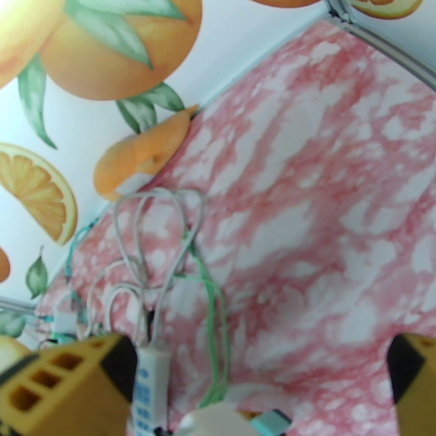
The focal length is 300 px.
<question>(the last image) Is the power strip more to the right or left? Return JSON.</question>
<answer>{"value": "left"}</answer>
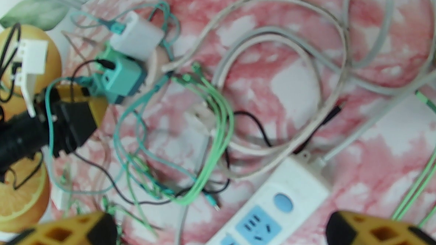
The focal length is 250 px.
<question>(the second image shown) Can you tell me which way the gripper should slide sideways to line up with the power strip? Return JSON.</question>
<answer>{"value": "right"}</answer>
